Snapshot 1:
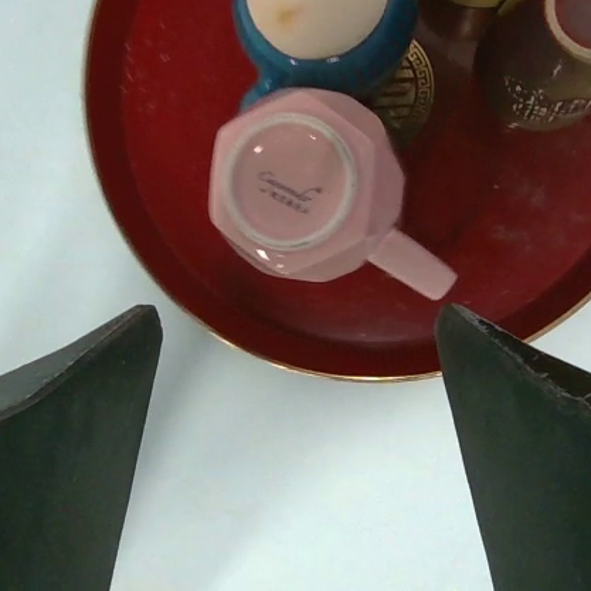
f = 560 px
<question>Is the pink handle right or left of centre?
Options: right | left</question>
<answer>right</answer>
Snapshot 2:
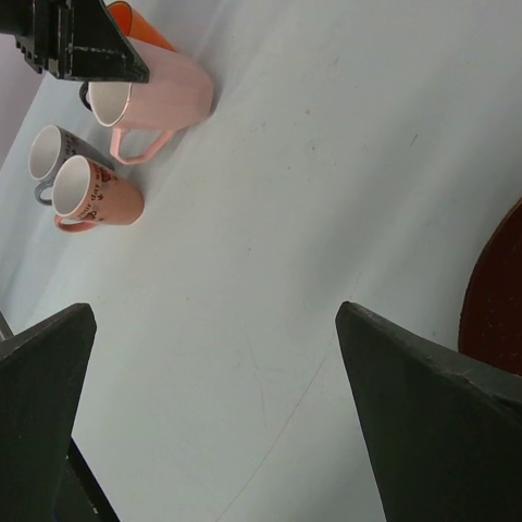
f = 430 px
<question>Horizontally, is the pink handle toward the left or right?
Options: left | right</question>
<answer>left</answer>
